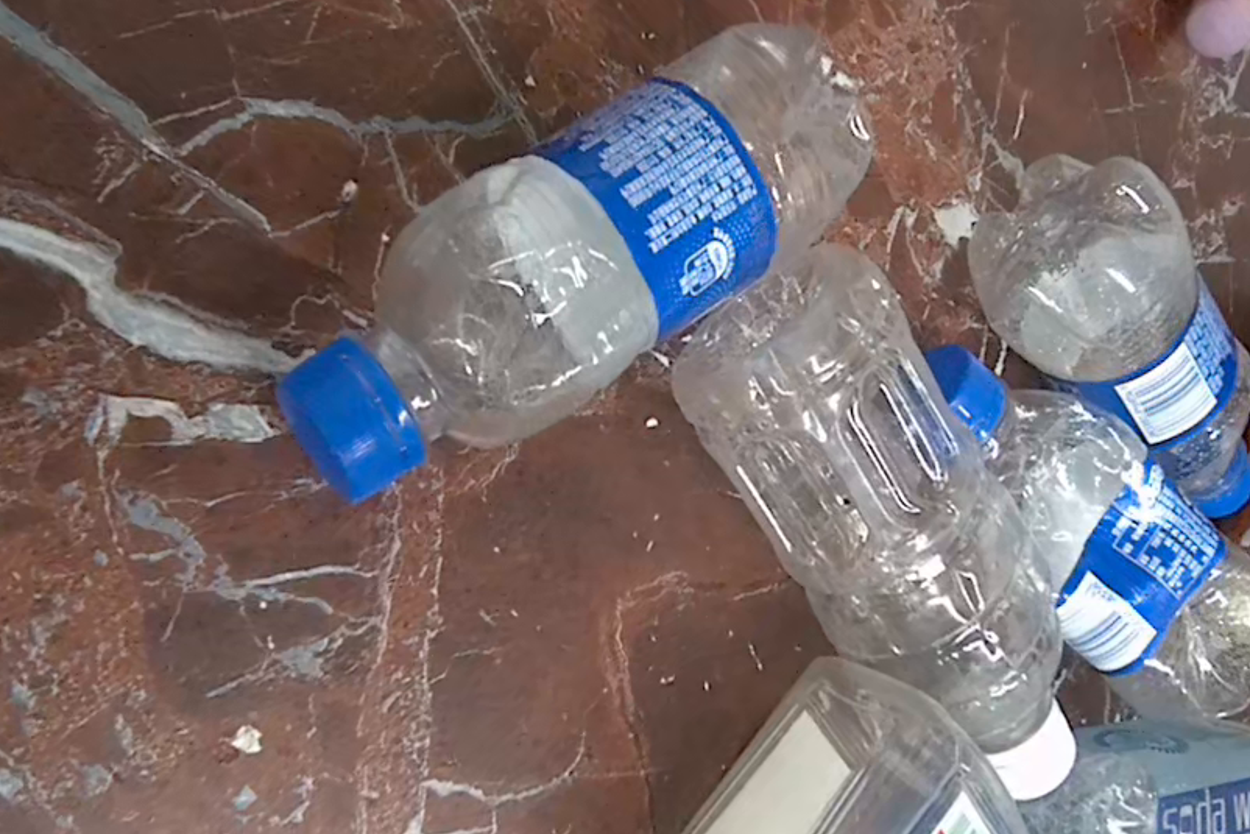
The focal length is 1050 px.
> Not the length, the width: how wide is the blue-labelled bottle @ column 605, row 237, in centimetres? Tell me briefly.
About 4.8 centimetres, judging by the image.
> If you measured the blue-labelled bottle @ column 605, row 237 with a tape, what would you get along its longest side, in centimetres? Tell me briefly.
Looks like 15.4 centimetres.
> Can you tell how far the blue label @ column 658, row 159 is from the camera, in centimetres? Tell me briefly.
Depth: 23.7 centimetres.
